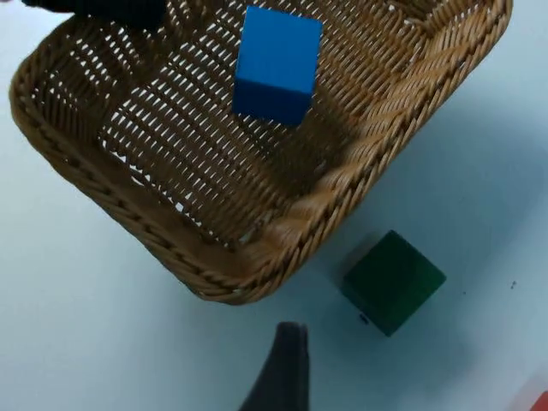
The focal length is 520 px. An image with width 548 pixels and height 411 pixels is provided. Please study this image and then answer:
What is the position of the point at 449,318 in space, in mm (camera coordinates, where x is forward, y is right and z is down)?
(386, 130, 72)

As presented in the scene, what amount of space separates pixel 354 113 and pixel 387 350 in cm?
17.6

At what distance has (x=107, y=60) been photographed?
346mm

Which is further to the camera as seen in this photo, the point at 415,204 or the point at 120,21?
the point at 415,204

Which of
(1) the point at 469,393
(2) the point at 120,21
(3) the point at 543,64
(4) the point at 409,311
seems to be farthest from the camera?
(3) the point at 543,64

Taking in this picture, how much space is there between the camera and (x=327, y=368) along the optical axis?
380 mm

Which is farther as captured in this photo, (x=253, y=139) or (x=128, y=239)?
(x=128, y=239)

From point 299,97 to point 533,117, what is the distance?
0.260m

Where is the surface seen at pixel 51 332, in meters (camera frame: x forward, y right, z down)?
(0.402, -0.169, 0.086)

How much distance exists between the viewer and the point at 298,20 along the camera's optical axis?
0.275 meters

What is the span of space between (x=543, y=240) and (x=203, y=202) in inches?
10.17

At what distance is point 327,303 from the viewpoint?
0.395 m

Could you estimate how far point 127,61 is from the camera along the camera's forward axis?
356 millimetres

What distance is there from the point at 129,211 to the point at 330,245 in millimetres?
183

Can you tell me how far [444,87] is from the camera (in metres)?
0.271

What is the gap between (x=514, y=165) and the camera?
0.422 m

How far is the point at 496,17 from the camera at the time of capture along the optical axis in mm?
285

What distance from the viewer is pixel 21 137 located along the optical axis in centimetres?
45.7

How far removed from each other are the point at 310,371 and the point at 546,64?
12.84 inches

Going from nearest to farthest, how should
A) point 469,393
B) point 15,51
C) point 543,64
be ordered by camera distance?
point 469,393
point 543,64
point 15,51

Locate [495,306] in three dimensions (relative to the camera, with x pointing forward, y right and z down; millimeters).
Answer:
(387, 163, 63)

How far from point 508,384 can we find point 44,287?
35.2 centimetres

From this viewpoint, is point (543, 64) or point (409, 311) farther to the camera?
point (543, 64)
